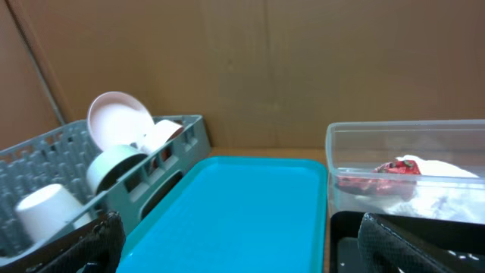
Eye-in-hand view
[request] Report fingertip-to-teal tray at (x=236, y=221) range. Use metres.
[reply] The gap between the jaw tips and the teal tray at (x=236, y=221) is about 0.343m.
